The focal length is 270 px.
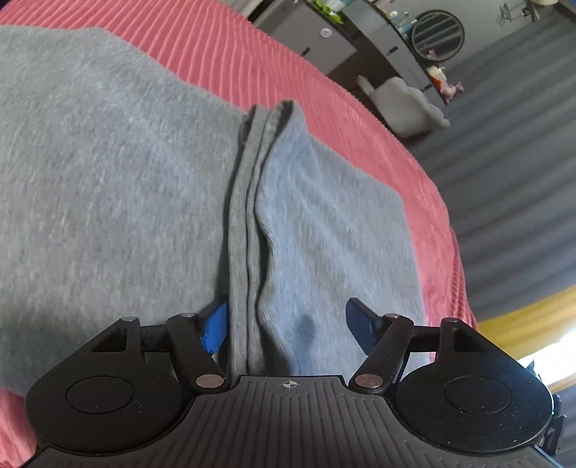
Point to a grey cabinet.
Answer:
[310, 40]

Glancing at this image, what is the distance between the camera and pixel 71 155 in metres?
0.098

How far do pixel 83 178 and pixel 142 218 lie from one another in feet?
0.127

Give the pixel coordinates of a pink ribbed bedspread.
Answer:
[230, 61]

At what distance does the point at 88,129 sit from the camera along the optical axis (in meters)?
0.109

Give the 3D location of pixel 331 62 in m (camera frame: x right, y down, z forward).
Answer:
(0.235, -0.934, 1.185)

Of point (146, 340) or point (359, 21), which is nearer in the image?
point (146, 340)

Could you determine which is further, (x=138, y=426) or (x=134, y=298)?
(x=134, y=298)

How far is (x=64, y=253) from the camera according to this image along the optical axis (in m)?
0.087

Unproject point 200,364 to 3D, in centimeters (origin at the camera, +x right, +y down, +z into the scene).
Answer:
(-2.5, 3.6, 6.9)

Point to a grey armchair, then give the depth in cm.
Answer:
[403, 104], 120.2 cm

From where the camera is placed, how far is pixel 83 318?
0.083m

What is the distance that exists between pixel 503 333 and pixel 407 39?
1772 mm

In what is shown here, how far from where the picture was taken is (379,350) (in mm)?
77

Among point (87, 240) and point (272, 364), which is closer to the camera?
point (87, 240)

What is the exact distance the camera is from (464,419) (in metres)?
0.041

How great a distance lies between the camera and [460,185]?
1.270 meters

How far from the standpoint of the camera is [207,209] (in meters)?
0.142

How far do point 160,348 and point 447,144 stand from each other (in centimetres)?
178.3

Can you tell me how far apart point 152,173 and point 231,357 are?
0.104m
